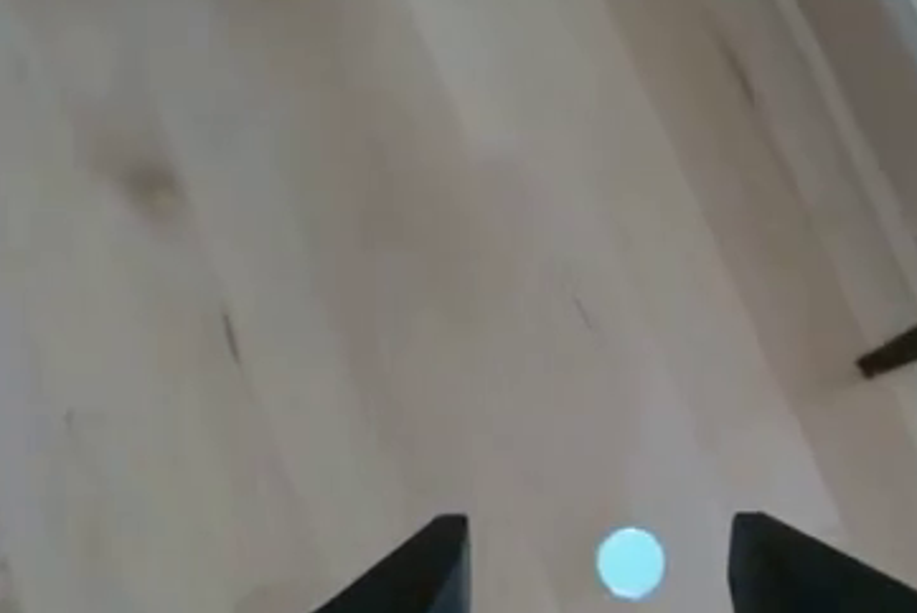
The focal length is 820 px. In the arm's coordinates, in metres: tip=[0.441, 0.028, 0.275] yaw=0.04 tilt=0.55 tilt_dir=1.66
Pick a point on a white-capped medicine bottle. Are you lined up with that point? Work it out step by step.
White-capped medicine bottle: at (628, 565)
Spot straight below the gripper: (553, 570)
Offset right in the picture: about 0.028 m
Offset up in the picture: about 0.001 m
Picture right, in the arm's axes = (cos(yaw), sin(yaw)) = (cos(0.04), sin(0.04)) = (0.999, 0.040)
Picture up, in the arm's axes = (-sin(yaw), cos(yaw)) = (-0.040, 0.999)
Move = offset right * picture right + offset up * picture up = 0.028 * (0.999, 0.040) + 0.001 * (-0.040, 0.999) = (0.028, 0.002) m
Goal = tip + move = (0.441, 0.028) + (0.028, 0.002) = (0.469, 0.030) m
Distance to move = sqrt(0.028^2 + 0.002^2) = 0.028 m
Lined up (within 0.02 m)? 0.028 >= 0.02, so no
